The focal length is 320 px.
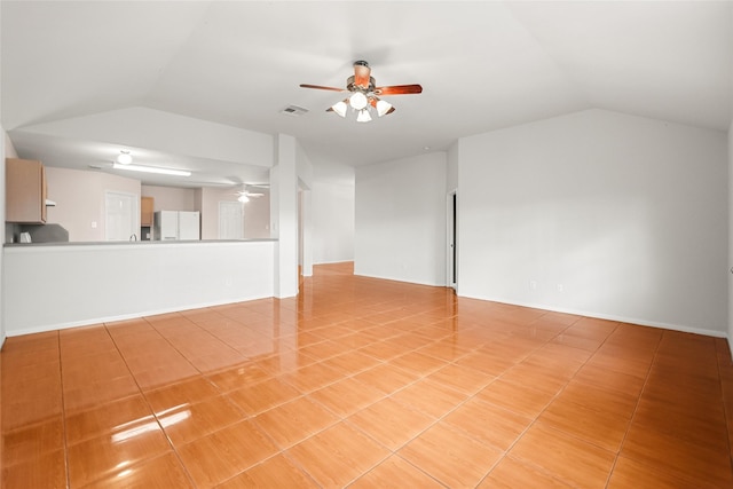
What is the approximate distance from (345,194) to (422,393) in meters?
10.6

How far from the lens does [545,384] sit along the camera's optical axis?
2.67 m

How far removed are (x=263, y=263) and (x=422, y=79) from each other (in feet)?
13.7

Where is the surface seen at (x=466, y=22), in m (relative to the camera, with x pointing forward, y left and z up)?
(2.75, -0.86, 1.90)

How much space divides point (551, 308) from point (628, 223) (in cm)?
165

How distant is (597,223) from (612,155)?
1.00 metres

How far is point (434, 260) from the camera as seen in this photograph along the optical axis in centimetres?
752

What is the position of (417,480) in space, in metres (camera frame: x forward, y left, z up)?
(1.61, -0.26, -1.18)

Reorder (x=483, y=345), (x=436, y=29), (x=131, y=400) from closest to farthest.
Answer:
(x=131, y=400), (x=436, y=29), (x=483, y=345)

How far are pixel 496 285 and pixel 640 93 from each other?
343 centimetres

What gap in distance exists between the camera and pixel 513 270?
567 centimetres

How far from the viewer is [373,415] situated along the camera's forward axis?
220 cm

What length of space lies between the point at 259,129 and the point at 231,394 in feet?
15.3

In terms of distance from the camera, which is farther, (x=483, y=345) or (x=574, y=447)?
(x=483, y=345)

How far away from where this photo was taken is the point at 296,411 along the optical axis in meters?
2.23

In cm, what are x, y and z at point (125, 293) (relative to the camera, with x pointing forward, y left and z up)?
(454, 340, -70)

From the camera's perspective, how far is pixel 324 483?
158 cm

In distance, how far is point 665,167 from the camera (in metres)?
4.25

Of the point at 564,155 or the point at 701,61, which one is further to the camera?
the point at 564,155

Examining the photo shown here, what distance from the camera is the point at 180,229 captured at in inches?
360

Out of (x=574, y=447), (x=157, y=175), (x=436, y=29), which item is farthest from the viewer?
(x=157, y=175)

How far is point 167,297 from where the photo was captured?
494 centimetres

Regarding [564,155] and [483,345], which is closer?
[483,345]
